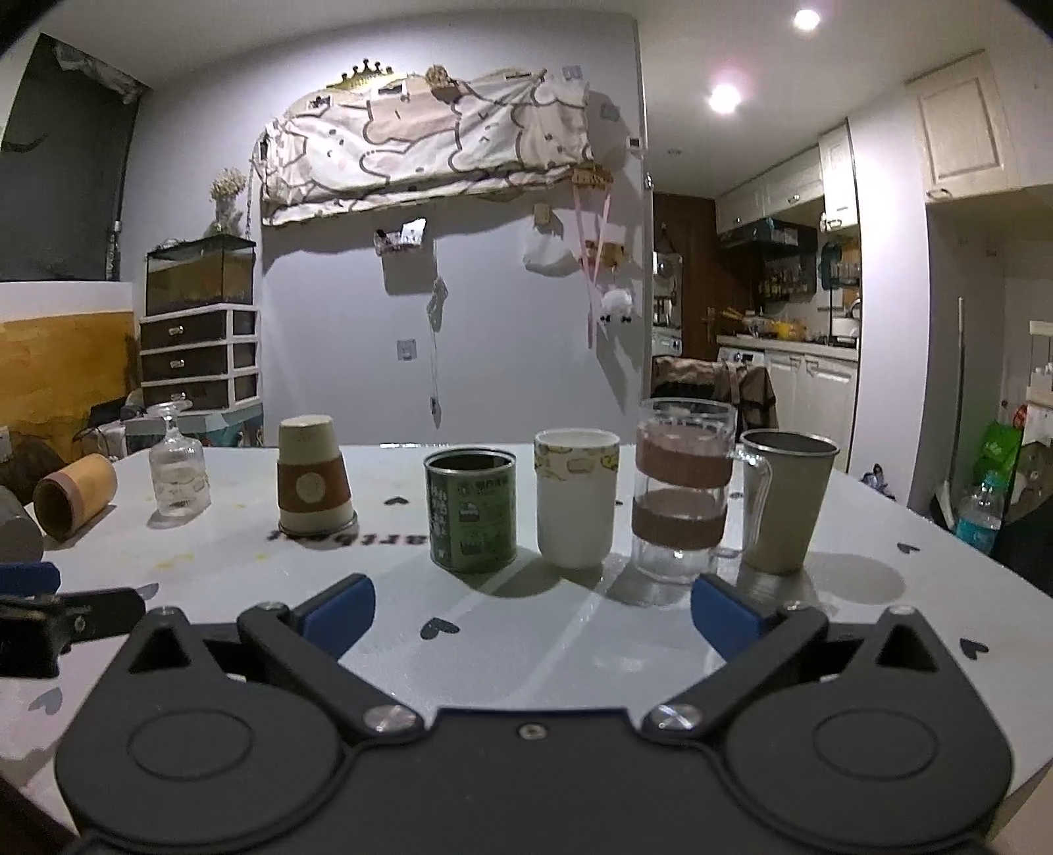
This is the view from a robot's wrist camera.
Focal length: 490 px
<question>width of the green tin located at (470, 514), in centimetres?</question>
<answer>6.6</answer>
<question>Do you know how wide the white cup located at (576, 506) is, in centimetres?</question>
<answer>5.8</answer>
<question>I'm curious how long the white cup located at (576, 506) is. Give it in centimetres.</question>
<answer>10.7</answer>
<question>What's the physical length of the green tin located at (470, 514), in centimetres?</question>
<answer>10.5</answer>
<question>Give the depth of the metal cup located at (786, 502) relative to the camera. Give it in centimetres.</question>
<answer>31.9</answer>
